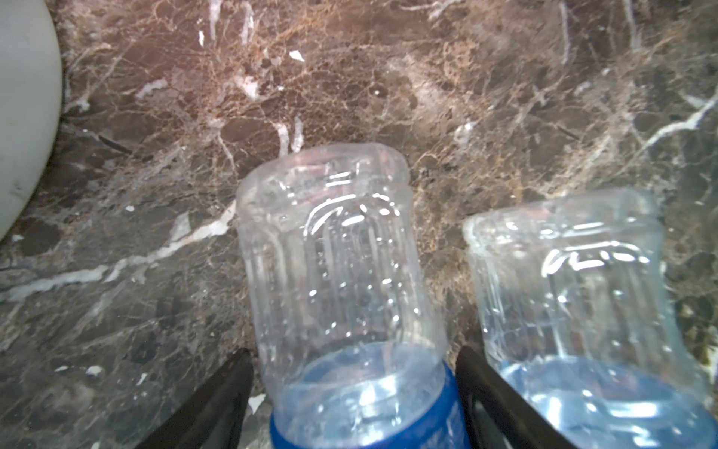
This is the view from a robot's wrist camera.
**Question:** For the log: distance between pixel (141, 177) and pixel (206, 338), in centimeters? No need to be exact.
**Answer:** 8 cm

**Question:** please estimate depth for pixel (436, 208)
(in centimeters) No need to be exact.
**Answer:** 14 cm

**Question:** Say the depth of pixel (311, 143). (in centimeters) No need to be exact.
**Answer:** 13 cm

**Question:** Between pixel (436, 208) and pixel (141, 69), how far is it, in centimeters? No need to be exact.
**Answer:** 17 cm

